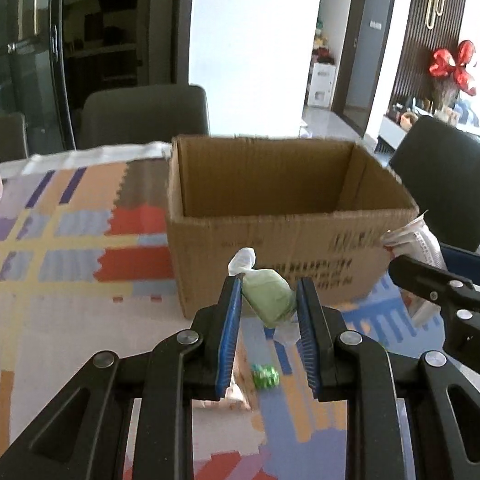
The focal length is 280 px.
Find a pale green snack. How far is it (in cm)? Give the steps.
Pixel: (265, 290)
Endpoints: (251, 270), (287, 320)
Apparent size = √((287 - 251)² + (320 - 270)²) = 62 px
Actual size ≈ 2.7 cm
Depth = focal length · actual size / apparent size = 280 · 2.7 / 62 = 12.2 cm
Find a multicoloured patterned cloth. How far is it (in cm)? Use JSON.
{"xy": [67, 273], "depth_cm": 30.6}
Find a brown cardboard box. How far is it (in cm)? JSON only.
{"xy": [313, 205], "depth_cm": 40.2}
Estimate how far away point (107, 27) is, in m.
2.350
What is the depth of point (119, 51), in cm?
241.7
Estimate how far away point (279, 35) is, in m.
1.151
